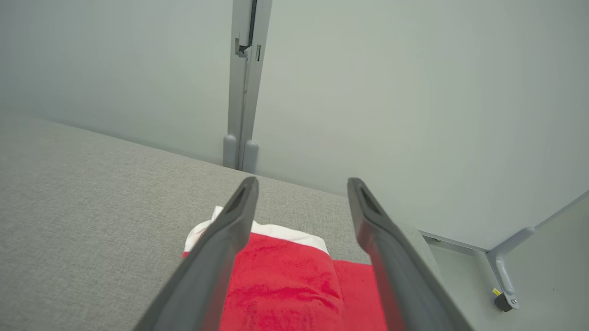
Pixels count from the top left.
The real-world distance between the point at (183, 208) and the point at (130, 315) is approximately 11.9 cm.
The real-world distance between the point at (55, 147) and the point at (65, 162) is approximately 4.5 cm.
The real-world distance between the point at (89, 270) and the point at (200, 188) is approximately 14.2 cm.
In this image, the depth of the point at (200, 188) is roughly 31.5 cm.
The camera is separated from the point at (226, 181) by 33.7 cm.
